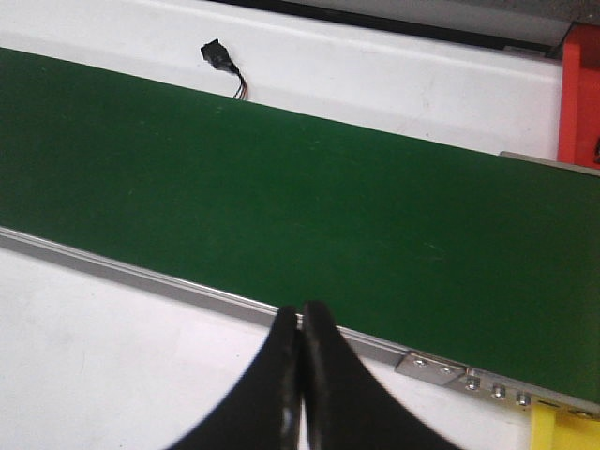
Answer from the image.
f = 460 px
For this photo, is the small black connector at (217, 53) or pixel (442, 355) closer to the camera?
pixel (442, 355)

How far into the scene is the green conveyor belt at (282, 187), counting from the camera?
31.7 cm

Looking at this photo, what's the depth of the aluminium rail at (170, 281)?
29.5 cm

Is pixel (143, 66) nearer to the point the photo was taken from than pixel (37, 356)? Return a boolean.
false

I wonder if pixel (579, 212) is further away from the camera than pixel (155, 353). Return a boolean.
false

